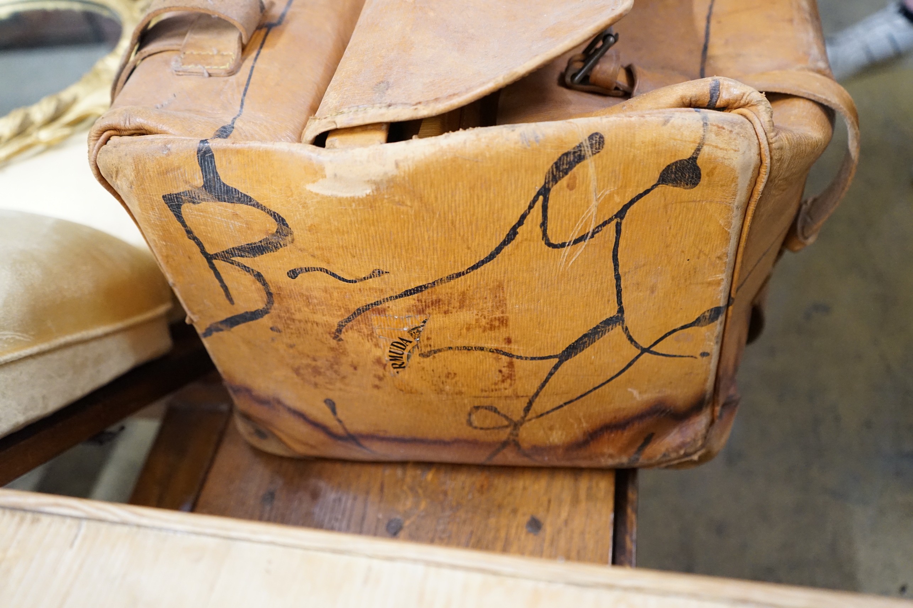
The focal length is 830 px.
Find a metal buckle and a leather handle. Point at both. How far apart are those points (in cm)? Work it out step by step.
Metal buckle: at (591, 58), depth ~ 50.8 cm
Leather handle: at (851, 158), depth ~ 53.8 cm
Gap across the image ~ 18.2 cm
Depth gap = 53.8 - 50.8 = 3.0 cm
Straight-line distance = sqrt(gap across the image**2 + depth gap**2) = sqrt(18.2**2 + 3.0**2) = 18.4 cm
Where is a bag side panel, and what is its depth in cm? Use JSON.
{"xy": [459, 282], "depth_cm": 46.1}
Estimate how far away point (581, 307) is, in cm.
47.4
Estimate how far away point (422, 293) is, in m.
0.467
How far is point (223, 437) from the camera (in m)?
0.656
